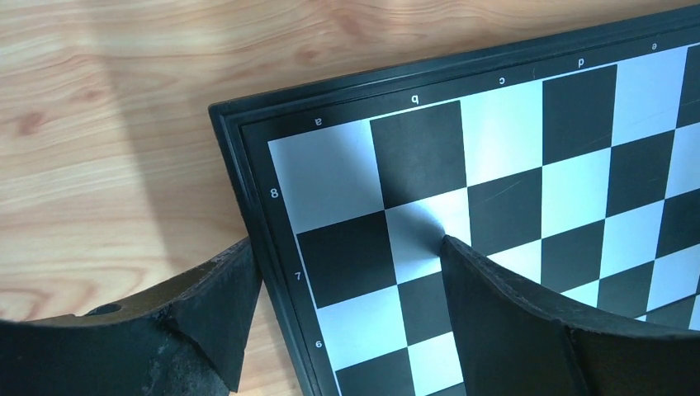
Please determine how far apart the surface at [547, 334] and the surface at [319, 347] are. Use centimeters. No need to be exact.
Roughly 11 cm in a straight line.
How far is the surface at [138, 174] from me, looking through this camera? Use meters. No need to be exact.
0.13 m or so.
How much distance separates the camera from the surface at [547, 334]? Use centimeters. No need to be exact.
7 cm or so.
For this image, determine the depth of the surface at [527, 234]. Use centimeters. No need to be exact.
Approximately 16 cm.
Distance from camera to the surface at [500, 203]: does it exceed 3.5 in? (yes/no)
yes
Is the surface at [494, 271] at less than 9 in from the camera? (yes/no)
yes
